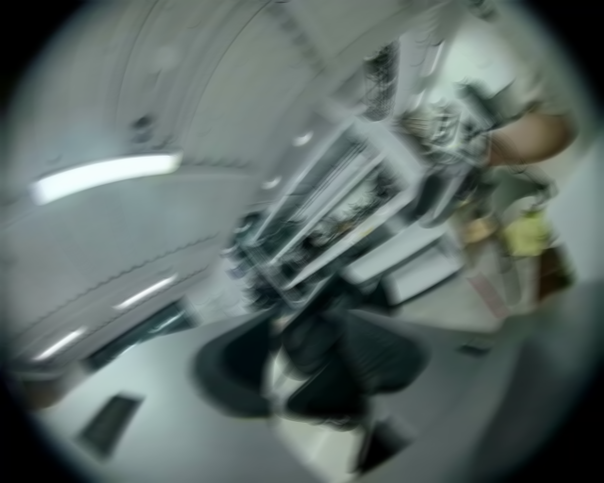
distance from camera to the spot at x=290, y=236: 6.3 ft
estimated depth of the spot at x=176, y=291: 10.9 ft
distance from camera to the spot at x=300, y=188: 5.7 ft
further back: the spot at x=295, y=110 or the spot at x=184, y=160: the spot at x=295, y=110
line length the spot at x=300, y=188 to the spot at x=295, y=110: 4.5 ft
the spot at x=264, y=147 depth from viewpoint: 6.8 ft
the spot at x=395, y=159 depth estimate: 4.3 ft
